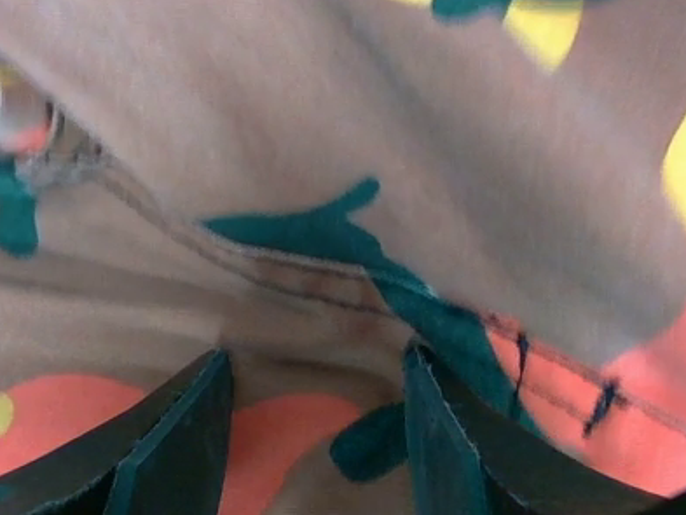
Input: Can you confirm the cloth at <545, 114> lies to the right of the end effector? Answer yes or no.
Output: Yes
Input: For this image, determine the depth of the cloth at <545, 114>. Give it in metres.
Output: It's 0.119 metres away.
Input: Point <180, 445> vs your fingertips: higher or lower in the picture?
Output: In the picture, point <180, 445> appears lower than the fingertips.
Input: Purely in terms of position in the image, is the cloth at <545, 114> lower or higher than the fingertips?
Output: In the image, the cloth at <545, 114> appears higher than the fingertips.
